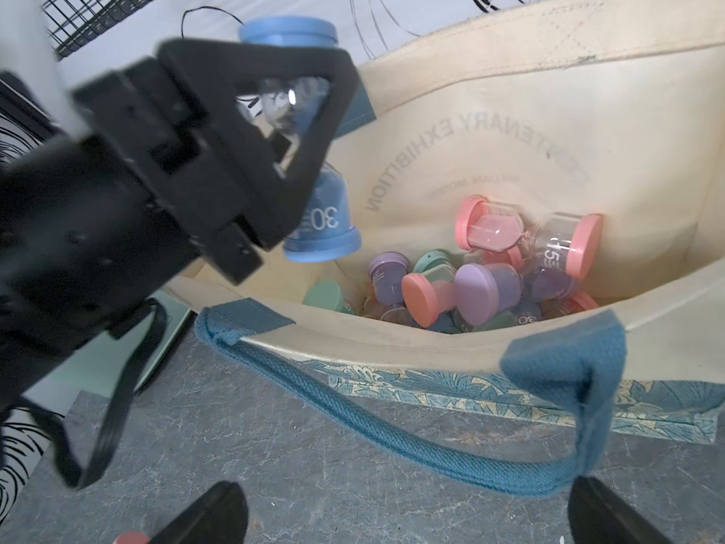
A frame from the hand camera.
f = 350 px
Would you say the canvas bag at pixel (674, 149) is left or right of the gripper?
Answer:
That's right.
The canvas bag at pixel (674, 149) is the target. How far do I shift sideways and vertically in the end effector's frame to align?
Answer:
It's 14.4 cm to the right and 7.1 cm up in the gripper's frame.
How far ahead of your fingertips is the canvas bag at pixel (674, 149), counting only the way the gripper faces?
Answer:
Something like 14.1 cm.
